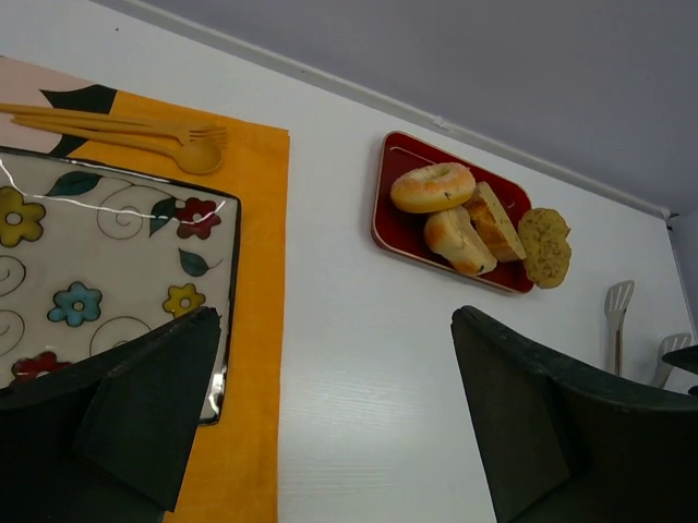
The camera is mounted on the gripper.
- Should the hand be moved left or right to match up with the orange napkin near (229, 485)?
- The answer is left.
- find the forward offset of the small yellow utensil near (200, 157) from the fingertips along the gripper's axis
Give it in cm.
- Approximately 26.6 cm.
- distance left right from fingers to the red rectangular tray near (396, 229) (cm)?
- Probably 5.8 cm right.
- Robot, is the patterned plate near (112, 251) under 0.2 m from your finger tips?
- No.
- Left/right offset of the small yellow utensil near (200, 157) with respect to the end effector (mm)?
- About 142 mm left, I think.
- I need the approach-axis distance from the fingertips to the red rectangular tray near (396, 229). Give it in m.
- The red rectangular tray near (396, 229) is 0.261 m ahead.
